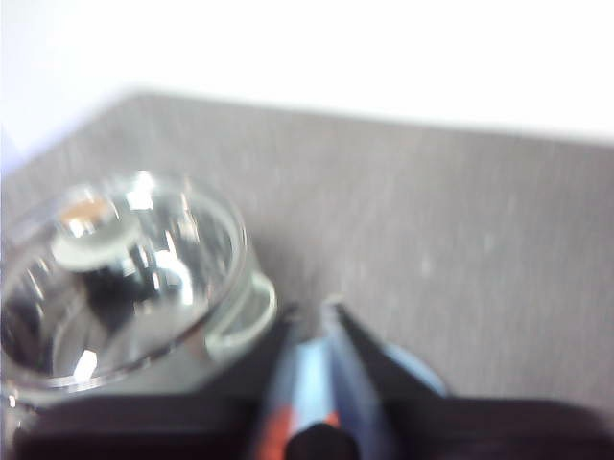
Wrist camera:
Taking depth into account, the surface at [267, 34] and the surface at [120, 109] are 37.5 cm apart.
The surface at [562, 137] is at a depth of 68.1 cm.
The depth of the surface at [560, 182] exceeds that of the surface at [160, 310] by 12.1 cm.
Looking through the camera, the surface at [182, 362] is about 32.3 cm away.
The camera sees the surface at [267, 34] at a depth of 79.4 cm.
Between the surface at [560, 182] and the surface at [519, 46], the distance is 20.8 cm.
